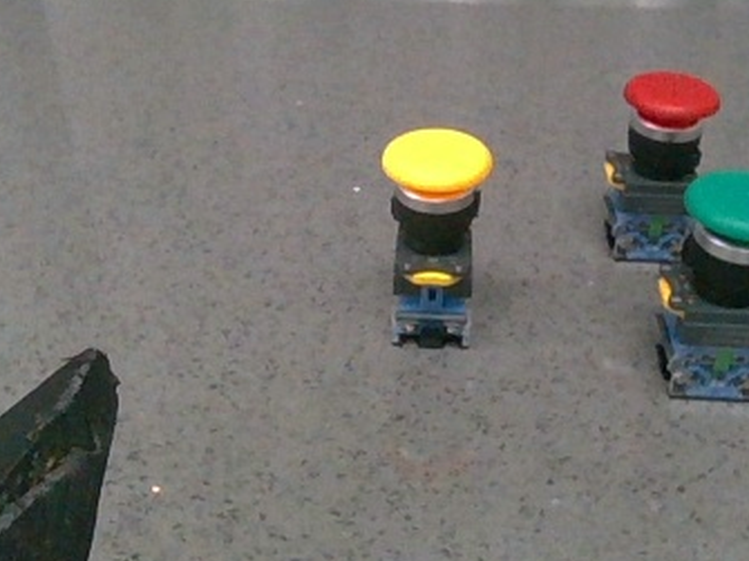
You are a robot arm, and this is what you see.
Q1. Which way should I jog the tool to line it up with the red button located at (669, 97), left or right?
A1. It's right for the red button located at (669, 97).

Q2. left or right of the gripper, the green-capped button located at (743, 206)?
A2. Right!

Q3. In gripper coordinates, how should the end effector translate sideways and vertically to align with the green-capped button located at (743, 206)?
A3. The in-plane displacement from the gripper axis to the green-capped button located at (743, 206) amounts to 3.9 inches right and 3.0 inches down.

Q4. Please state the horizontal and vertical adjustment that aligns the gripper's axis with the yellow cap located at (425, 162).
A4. The in-plane displacement from the gripper axis to the yellow cap located at (425, 162) amounts to 0.1 inches right and 3.2 inches down.

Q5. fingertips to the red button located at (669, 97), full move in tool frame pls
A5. The fingertips will meet the red button located at (669, 97) after a gripper-frame move of 4.0 inches right, 3.2 inches down and 9.6 inches forward.

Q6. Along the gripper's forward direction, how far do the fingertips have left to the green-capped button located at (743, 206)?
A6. 6.1 inches forward.

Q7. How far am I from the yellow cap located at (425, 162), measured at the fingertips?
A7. About 8.2 inches from the yellow cap located at (425, 162).

